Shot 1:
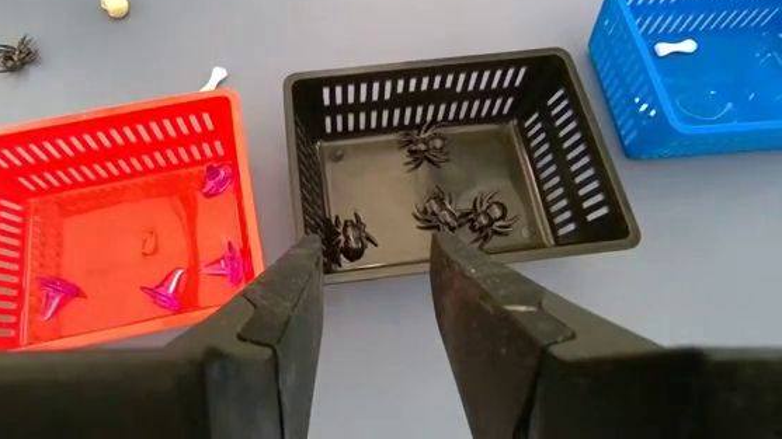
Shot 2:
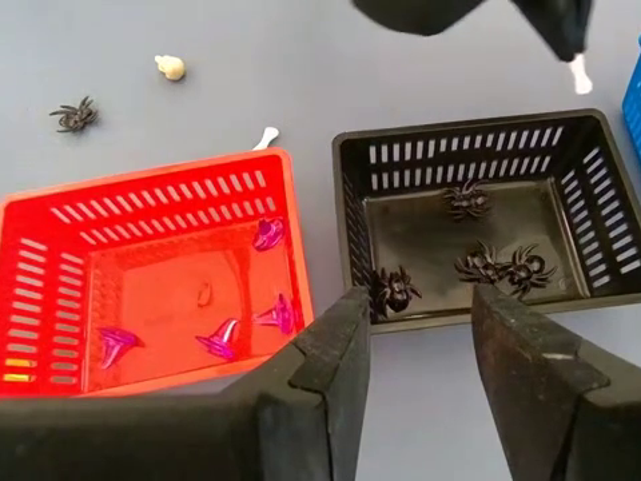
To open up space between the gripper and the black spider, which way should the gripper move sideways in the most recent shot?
left

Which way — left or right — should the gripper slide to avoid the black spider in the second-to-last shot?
right

